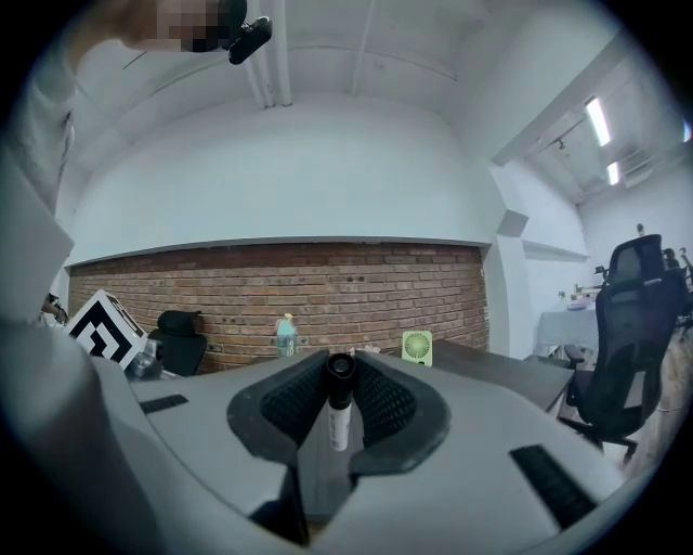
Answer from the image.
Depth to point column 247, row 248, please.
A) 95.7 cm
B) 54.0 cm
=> A
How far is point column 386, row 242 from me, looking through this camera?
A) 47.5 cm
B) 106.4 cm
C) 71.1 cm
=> B
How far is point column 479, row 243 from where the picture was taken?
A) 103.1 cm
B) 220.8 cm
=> A
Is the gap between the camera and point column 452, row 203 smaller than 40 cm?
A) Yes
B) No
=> B
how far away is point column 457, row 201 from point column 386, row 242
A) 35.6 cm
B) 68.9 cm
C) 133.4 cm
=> B
